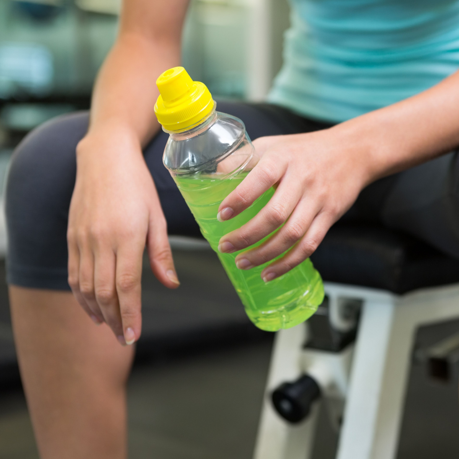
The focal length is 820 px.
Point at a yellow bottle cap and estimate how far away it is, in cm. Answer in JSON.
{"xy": [181, 100], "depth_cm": 62.0}
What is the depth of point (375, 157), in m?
0.69
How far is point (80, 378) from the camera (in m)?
0.81
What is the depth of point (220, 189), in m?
0.68
